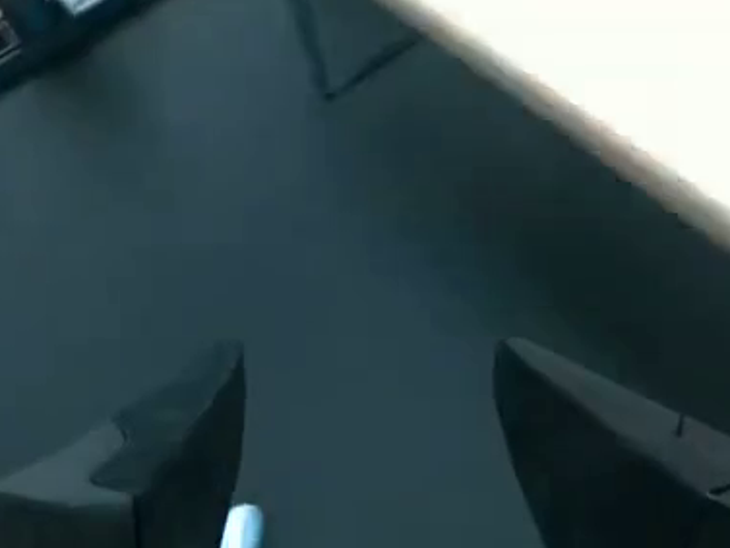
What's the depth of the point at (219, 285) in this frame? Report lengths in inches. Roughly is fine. Roughly 15 inches from the viewpoint.
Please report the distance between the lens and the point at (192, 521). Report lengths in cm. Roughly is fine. 7 centimetres.
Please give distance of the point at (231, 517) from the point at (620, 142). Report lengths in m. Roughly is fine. Approximately 0.24 metres.
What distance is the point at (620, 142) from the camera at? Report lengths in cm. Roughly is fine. I'd say 22 centimetres.
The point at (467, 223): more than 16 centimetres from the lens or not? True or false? true
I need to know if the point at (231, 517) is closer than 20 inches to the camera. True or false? true
